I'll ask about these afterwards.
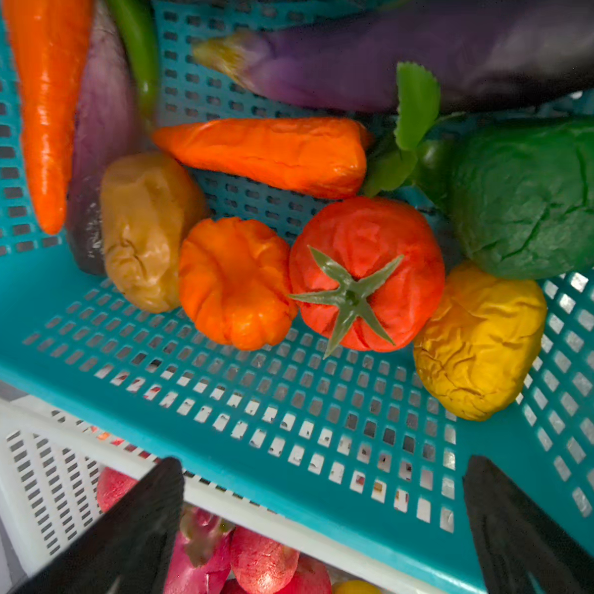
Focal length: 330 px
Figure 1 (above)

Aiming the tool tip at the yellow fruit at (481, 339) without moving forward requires 0.07 meters right and 0.00 meters up.
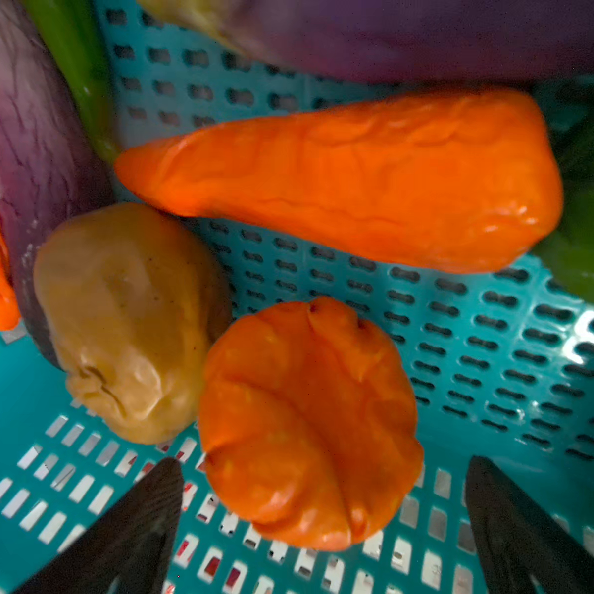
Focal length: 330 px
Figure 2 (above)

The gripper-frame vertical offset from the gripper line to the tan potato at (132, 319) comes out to 0.03 meters up.
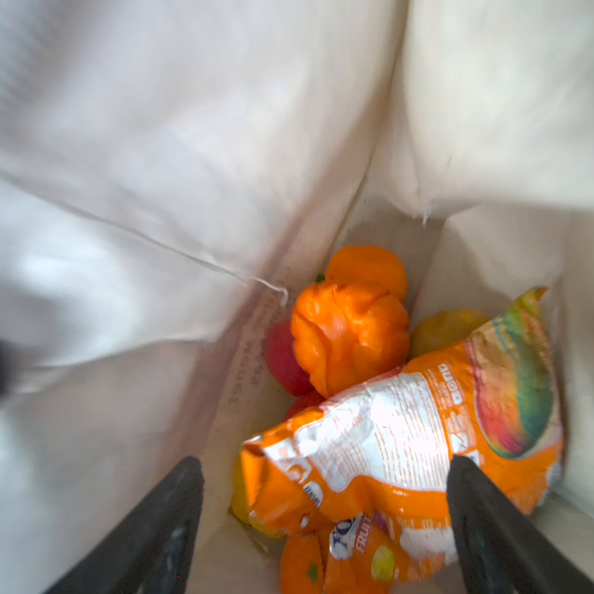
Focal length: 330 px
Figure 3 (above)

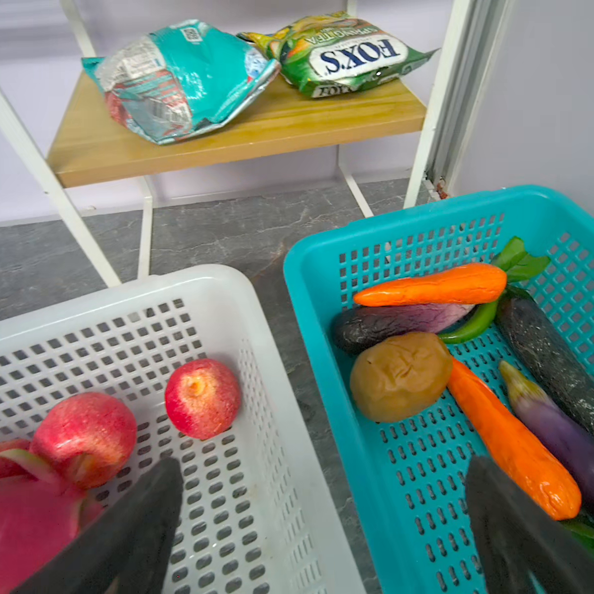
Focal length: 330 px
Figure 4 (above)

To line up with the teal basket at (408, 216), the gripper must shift right.
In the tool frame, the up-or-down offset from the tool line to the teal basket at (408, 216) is 0.01 meters up.
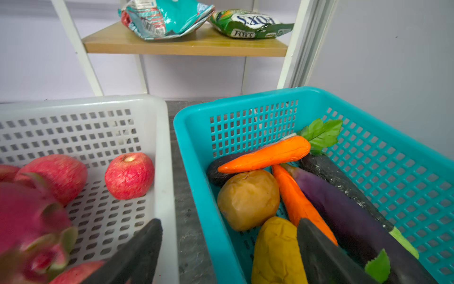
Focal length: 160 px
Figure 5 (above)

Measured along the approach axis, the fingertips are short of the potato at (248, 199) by 0.06 meters.
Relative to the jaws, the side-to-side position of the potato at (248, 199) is 0.02 meters right.
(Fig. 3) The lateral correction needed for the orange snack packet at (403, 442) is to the right.
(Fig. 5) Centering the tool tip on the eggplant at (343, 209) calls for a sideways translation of 0.12 meters right.
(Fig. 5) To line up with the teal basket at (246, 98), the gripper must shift right.
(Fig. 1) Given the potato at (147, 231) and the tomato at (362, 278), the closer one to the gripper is the tomato.
